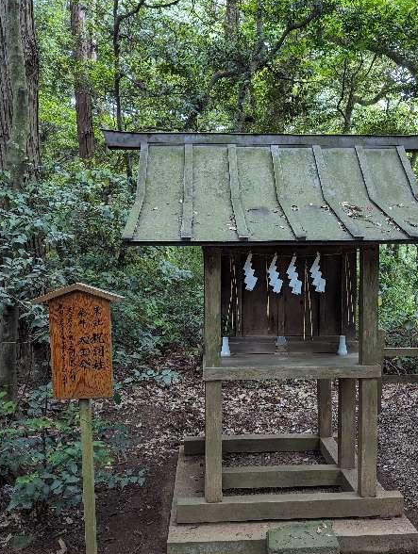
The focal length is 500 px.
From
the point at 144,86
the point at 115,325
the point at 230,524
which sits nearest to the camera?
the point at 230,524

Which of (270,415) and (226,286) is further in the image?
(270,415)

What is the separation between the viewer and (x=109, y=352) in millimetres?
3492

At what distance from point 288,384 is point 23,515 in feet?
18.0

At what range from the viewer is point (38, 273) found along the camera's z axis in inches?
165

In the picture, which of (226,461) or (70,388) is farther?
(226,461)

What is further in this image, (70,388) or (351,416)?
(351,416)

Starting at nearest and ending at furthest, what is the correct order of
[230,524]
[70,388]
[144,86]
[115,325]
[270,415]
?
[70,388] → [230,524] → [115,325] → [270,415] → [144,86]

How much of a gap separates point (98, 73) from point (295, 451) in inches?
298

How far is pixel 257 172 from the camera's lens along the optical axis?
4.67m

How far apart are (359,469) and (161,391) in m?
4.63

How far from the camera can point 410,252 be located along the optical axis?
13765 millimetres

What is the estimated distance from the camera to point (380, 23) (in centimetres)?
997

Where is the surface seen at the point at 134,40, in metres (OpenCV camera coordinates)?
(-1.41, -4.55, 10.18)

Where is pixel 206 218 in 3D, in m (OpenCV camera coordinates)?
(-0.02, -0.47, 4.12)

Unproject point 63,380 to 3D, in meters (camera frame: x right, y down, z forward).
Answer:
(-0.97, 0.70, 3.42)

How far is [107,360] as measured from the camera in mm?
3477

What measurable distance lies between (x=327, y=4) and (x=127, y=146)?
23.2ft

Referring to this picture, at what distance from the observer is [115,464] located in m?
5.95

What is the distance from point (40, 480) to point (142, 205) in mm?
2320

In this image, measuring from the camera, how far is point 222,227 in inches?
157

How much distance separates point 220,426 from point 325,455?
6.34 ft

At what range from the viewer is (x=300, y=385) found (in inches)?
354
